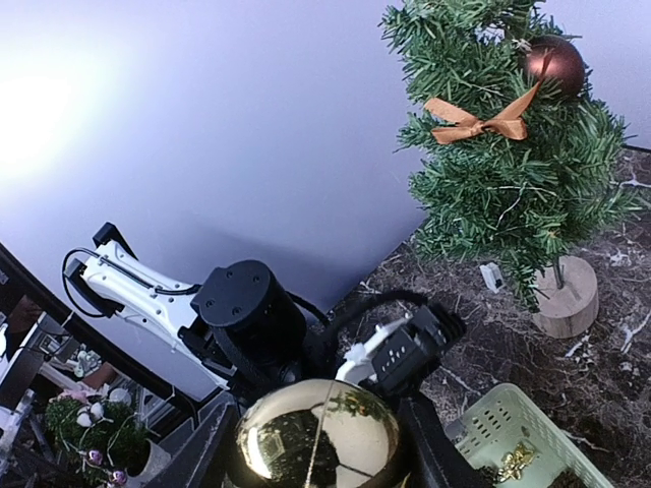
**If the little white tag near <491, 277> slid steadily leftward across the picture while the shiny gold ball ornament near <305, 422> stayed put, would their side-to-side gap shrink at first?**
Yes.

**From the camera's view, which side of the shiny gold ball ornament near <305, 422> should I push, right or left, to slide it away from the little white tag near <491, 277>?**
Right.

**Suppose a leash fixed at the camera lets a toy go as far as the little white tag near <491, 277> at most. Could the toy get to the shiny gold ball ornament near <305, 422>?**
Yes.

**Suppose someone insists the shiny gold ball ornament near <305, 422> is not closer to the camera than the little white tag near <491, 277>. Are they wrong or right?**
Wrong.

